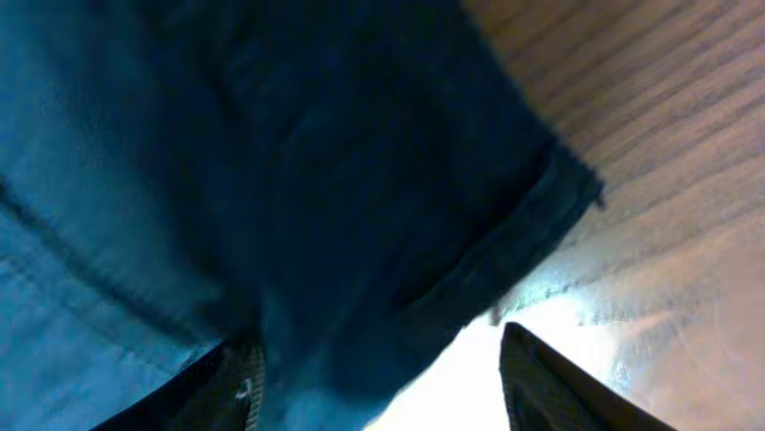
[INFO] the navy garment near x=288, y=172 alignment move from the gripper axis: left 2 cm and up 4 cm
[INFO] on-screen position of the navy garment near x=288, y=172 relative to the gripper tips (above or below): above
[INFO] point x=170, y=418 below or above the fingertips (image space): below
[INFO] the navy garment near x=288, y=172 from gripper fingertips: 5 cm
